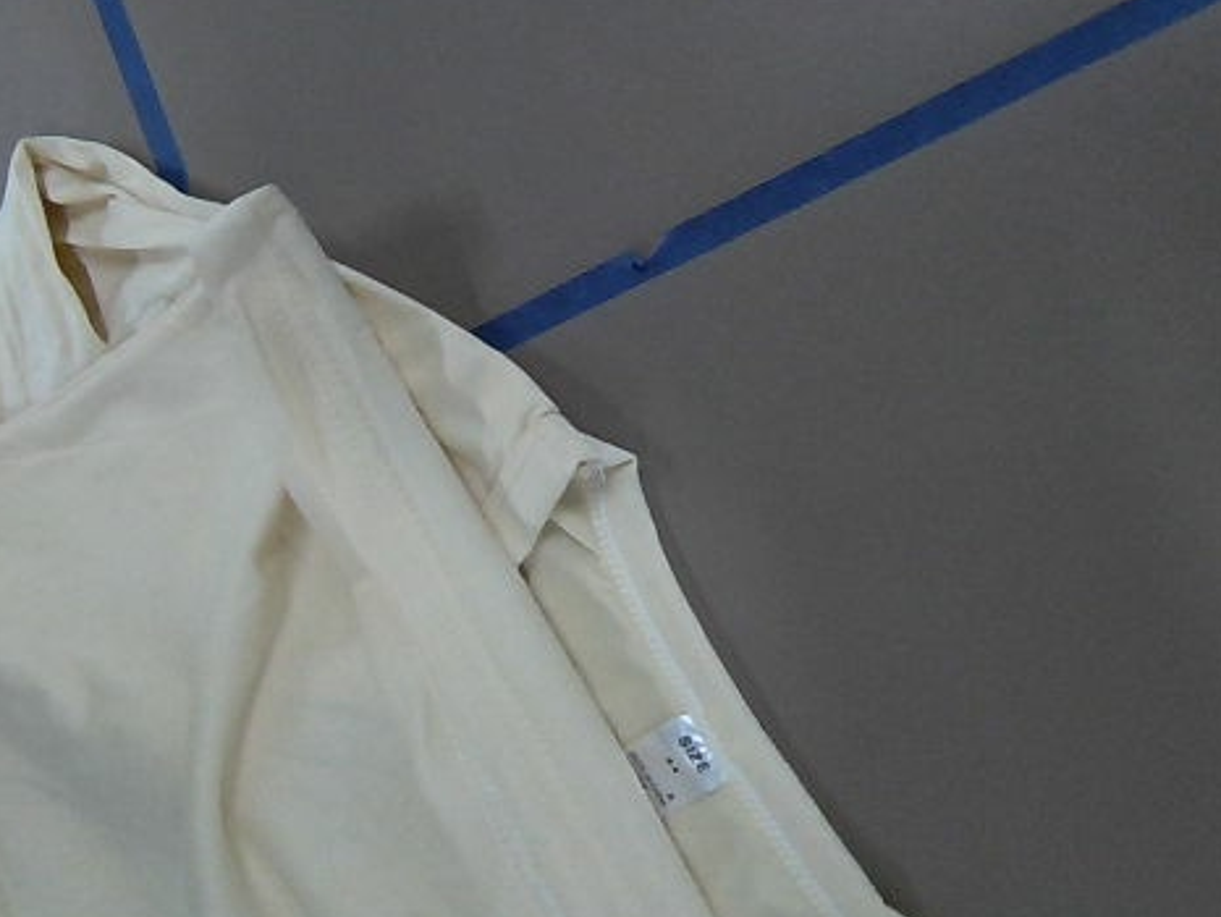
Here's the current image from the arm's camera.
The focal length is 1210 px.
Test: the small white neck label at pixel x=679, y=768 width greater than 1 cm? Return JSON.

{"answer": true}

